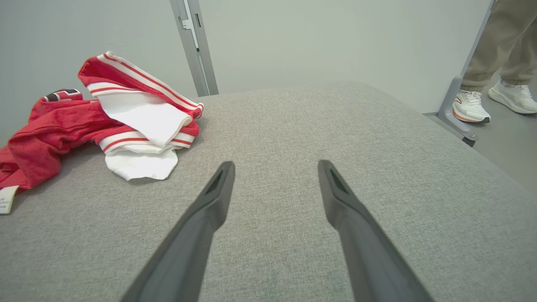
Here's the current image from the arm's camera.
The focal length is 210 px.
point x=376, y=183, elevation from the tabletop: 0.00 m
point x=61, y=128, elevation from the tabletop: 0.05 m
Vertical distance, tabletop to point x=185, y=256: 0.12 m
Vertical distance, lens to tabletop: 0.18 m
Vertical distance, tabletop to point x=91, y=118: 0.05 m
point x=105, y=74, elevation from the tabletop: 0.09 m
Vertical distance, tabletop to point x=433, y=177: 0.00 m
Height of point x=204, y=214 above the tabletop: 0.11 m
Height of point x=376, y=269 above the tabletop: 0.12 m
